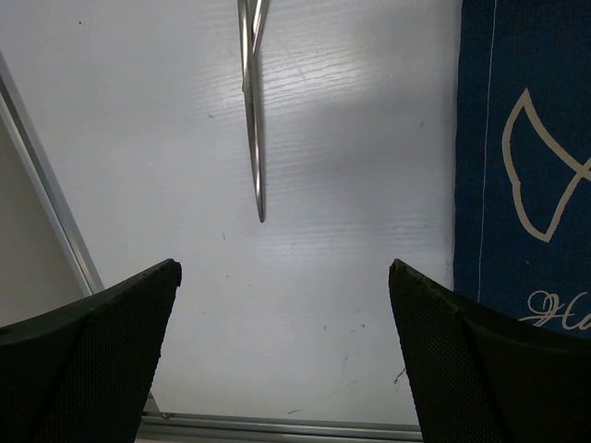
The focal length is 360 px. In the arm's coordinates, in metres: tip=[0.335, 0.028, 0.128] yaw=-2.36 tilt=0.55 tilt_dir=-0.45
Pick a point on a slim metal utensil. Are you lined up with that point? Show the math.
Slim metal utensil: pixel (251, 111)
Going straight down, the gripper lands at: (320, 189)
Offset right in the picture ≈ -0.048 m
Offset up in the picture ≈ 0.053 m
Picture right, in the arm's axes = (cos(yaw), sin(yaw)) = (cos(-2.36), sin(-2.36)) = (-0.710, -0.704)
Picture up, in the arm's axes = (-sin(yaw), cos(yaw)) = (0.704, -0.710)
Move = offset right * picture right + offset up * picture up = -0.048 * (-0.710, -0.704) + 0.053 * (0.704, -0.710) = (0.071, -0.004) m
Target = tip + move = (0.335, 0.028) + (0.071, -0.004) = (0.406, 0.024) m
Length of the move = sqrt(0.071^2 + (-0.004)^2) = 0.071 m
Lined up (within 0.02 m)? 0.071 >= 0.02, so no
